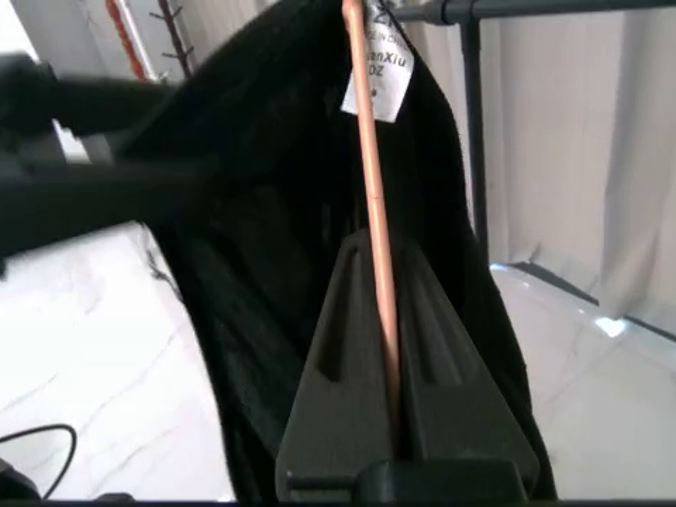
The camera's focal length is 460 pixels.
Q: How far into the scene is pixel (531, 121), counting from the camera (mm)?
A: 1484 millimeters
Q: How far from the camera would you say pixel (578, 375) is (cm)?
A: 137.4 centimeters
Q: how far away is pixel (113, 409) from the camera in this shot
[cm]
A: 166.2 centimeters
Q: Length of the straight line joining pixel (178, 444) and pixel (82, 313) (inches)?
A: 46.5 inches
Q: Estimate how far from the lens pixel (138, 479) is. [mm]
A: 1380 millimeters
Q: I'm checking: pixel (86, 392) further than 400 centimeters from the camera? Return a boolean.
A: false
